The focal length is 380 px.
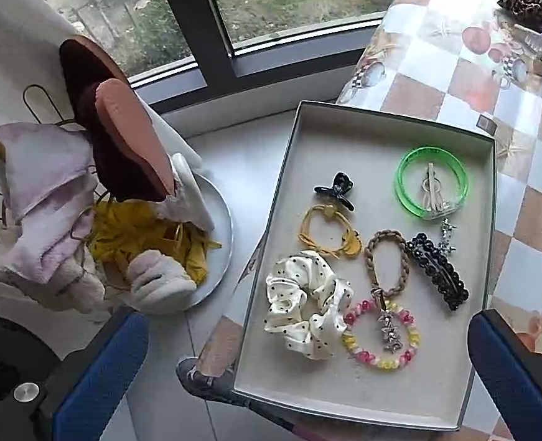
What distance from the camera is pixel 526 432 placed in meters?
0.066

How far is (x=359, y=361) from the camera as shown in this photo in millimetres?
338

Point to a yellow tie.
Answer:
(330,231)

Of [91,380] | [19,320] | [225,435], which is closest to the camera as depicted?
[91,380]

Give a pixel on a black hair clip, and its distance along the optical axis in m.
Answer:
(437, 270), 0.340 m

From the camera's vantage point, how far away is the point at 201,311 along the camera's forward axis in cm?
95.4

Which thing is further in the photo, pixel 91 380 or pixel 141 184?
pixel 141 184

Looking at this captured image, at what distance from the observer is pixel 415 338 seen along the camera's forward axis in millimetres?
330

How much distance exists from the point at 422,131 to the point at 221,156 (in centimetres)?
76.8

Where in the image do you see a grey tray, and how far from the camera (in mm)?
[458,403], 312 mm

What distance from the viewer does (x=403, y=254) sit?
35.3cm

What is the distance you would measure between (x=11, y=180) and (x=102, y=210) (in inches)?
19.20

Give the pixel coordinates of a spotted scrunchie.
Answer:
[305,312]

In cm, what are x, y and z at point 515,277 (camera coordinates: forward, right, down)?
(33.8, 25.2, 6.3)

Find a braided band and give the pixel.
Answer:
[386,261]

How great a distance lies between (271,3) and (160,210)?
0.542 m

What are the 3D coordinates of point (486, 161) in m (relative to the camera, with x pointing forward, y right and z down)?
(0.362, 0.230, -0.062)

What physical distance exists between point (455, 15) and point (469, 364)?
44.5cm

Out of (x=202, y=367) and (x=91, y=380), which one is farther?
(x=202, y=367)

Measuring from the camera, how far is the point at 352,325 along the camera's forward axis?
0.348m

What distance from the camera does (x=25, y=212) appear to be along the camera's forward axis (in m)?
0.469

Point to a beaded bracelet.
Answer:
[380,334]

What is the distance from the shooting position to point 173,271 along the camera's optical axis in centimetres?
76.8
